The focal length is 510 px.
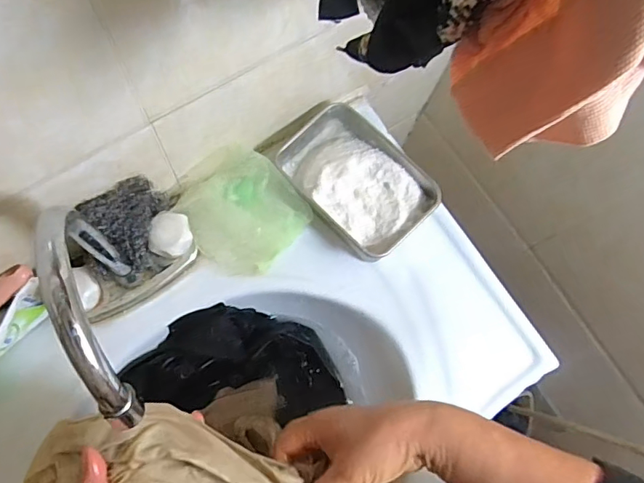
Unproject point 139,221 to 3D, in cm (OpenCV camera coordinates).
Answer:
(-16.2, -1.8, 44.4)

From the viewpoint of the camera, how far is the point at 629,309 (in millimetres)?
615

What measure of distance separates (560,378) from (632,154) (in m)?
0.464

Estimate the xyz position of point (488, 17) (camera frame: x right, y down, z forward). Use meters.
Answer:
(0.052, -0.071, 0.175)

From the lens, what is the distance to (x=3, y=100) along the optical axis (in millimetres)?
279

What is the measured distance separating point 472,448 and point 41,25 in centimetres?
34.8

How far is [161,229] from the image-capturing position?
458 millimetres

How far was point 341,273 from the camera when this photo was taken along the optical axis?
521 millimetres

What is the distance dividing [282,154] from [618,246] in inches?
14.05

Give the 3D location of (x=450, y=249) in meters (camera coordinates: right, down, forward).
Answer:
(0.128, 0.009, 0.535)

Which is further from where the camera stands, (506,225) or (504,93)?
(506,225)

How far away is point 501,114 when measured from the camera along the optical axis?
17.8 cm

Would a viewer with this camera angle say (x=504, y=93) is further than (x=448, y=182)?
No

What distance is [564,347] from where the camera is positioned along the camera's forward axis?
785mm

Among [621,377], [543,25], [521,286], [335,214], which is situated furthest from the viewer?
[521,286]

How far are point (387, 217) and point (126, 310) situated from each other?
272 millimetres

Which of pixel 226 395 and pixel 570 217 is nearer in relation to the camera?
pixel 226 395

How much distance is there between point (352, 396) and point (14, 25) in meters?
0.446

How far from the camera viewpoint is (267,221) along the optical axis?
1.661 ft

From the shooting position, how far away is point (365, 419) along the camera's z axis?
13.75 inches

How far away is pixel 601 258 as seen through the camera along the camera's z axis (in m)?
0.602

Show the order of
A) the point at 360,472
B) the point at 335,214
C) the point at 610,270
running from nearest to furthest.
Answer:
the point at 360,472, the point at 335,214, the point at 610,270

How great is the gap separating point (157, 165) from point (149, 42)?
14.4 cm
